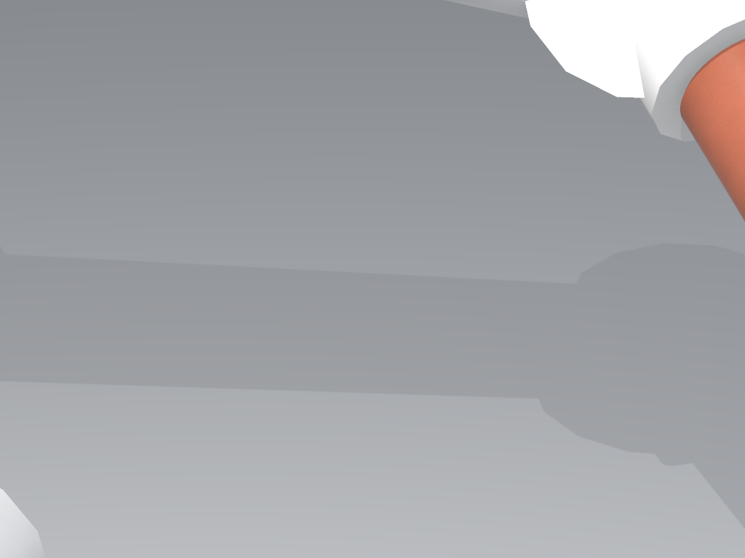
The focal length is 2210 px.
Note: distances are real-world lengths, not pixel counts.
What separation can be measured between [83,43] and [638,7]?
1846 millimetres

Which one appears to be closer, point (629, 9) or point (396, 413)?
point (629, 9)

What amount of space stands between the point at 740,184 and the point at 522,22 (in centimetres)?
193.1

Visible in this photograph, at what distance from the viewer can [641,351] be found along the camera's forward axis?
1.563 meters

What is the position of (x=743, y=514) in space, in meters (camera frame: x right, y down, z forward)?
(0.216, 0.138, 1.286)

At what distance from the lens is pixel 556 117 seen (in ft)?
7.400

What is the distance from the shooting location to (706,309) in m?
1.651

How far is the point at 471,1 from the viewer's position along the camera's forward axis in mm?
876

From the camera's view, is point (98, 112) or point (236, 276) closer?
point (236, 276)

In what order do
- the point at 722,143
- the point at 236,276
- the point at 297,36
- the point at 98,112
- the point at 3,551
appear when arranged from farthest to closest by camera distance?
the point at 297,36 > the point at 98,112 > the point at 236,276 > the point at 3,551 > the point at 722,143

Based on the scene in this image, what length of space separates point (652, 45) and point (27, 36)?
1.916 meters

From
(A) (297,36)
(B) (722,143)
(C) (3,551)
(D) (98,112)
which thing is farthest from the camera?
(A) (297,36)

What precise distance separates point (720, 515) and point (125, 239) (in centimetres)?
71.3

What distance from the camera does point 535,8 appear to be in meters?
0.870

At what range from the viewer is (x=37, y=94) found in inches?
93.57

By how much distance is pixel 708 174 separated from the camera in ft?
6.670

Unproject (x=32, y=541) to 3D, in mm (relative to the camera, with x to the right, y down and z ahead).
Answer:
(-142, 110, 922)

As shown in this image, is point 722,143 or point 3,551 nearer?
point 722,143

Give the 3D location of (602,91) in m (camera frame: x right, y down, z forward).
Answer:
(0.247, -0.201, 2.368)

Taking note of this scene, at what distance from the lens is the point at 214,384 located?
1.504 m

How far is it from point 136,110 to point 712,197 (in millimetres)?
655

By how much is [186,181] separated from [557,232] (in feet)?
1.216

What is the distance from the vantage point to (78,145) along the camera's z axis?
2.157 meters
